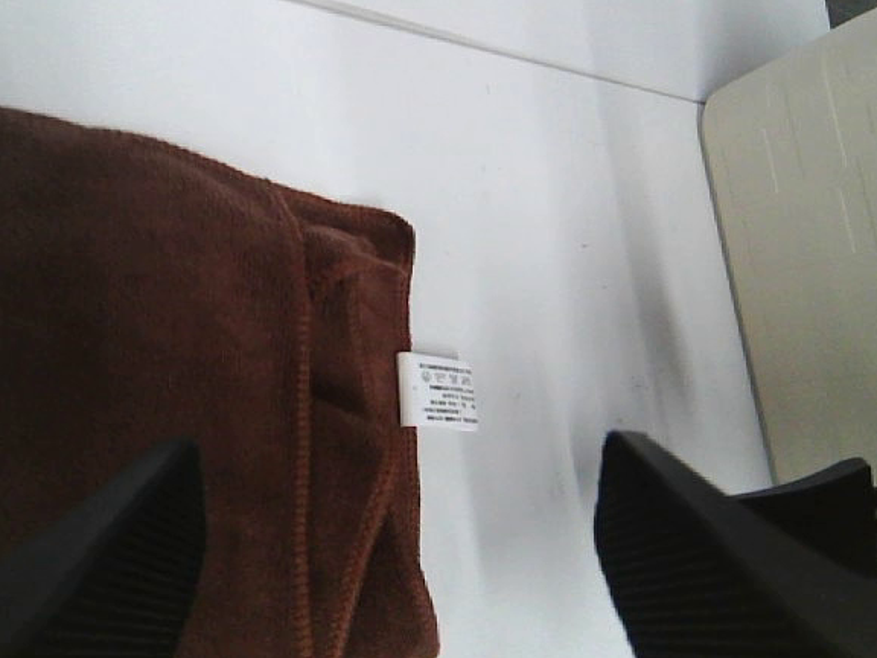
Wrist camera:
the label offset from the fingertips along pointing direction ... 13 cm
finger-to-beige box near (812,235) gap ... 33 cm
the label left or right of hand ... right
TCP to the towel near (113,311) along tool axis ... 8 cm
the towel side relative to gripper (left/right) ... left
